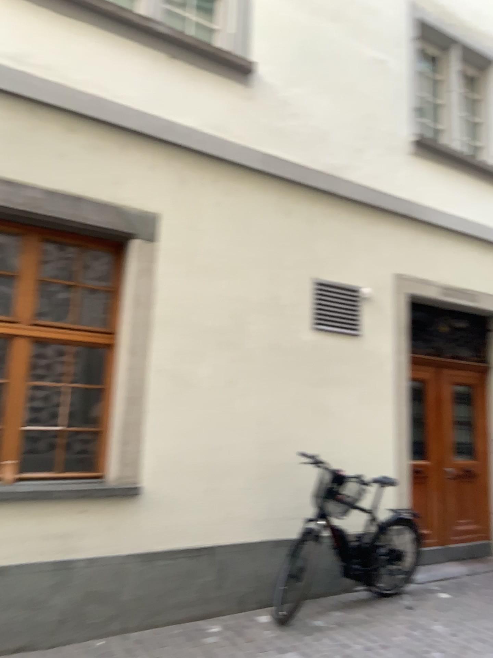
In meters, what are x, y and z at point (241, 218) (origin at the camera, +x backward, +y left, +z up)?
(-4.86, 0.05, 0.95)

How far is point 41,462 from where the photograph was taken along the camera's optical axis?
398 cm

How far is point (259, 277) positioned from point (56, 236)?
5.60ft

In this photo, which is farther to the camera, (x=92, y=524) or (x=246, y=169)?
(x=246, y=169)

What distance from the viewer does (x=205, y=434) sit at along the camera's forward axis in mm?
4430

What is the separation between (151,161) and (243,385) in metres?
1.97

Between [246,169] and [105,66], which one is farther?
[246,169]

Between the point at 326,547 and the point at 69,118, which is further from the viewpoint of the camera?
the point at 326,547

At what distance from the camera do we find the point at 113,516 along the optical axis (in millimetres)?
3951

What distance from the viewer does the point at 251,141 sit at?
4.88 meters

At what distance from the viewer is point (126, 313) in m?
4.18

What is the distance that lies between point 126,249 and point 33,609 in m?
2.58

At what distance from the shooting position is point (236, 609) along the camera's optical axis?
4.32 metres

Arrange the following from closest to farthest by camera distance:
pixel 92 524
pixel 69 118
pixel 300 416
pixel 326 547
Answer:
pixel 92 524 → pixel 69 118 → pixel 326 547 → pixel 300 416

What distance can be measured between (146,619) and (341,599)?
1.69m

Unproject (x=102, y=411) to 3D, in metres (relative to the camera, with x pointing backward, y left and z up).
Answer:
(-4.16, 1.09, -0.63)

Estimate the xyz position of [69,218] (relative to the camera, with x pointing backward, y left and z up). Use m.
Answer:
(-4.06, 1.31, 0.79)

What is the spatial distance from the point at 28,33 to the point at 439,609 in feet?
17.8

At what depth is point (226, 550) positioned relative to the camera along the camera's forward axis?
172 inches

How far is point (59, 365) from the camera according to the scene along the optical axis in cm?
412

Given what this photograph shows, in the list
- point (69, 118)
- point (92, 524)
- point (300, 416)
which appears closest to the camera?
point (92, 524)

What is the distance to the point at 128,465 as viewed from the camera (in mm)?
4051

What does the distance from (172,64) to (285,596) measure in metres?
4.52
